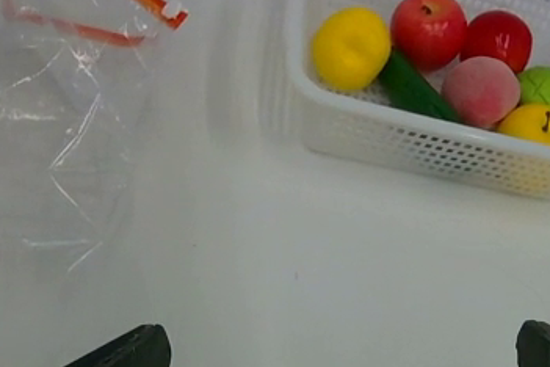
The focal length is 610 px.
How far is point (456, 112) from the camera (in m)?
0.594
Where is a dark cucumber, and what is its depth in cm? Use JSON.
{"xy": [411, 93], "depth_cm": 59.0}
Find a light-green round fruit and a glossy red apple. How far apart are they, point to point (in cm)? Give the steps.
Light-green round fruit: pixel (542, 85), depth ≈ 61.8 cm
Glossy red apple: pixel (428, 19), depth ≈ 60.9 cm
Gap in the image plane ≈ 13.3 cm
Depth gap = 61.8 − 60.9 = 0.9 cm
Straight-line distance = √(gap in the image plane² + depth gap²) = √(13.3² + 0.9²) = 13.3 cm
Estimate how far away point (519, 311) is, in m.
0.553
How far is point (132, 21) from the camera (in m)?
0.592
